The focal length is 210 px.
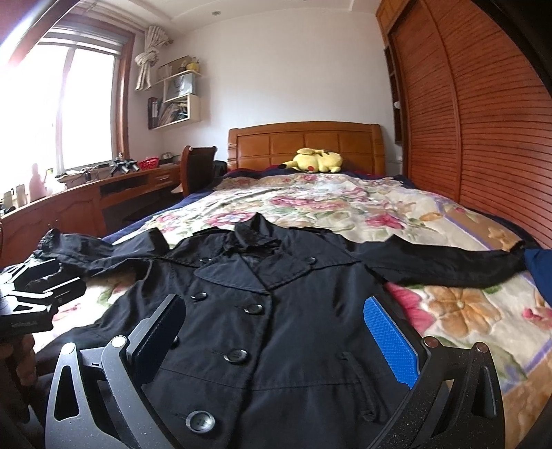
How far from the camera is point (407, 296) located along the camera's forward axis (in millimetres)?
281

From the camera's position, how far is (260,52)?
4.968 ft

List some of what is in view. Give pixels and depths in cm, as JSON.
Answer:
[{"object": "coat", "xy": [276, 328], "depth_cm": 24.0}]

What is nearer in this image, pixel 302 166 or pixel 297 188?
pixel 297 188

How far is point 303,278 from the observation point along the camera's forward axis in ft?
1.128

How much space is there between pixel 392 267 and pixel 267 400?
28.3cm

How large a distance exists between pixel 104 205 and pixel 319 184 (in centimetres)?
138.7

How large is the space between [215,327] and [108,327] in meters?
0.161

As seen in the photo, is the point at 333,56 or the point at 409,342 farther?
the point at 333,56

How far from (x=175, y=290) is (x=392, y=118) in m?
2.108

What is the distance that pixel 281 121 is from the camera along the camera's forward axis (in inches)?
69.39

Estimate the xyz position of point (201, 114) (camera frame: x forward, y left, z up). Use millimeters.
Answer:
(1827, 752, 1217)

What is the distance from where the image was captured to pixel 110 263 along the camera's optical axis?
0.368 m

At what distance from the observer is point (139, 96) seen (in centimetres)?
143.9

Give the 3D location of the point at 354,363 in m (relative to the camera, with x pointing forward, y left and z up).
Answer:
(0.172, -0.076, -0.123)

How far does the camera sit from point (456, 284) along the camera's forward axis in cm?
26.7

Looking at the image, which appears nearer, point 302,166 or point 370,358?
point 370,358

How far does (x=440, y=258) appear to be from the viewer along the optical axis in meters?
0.319
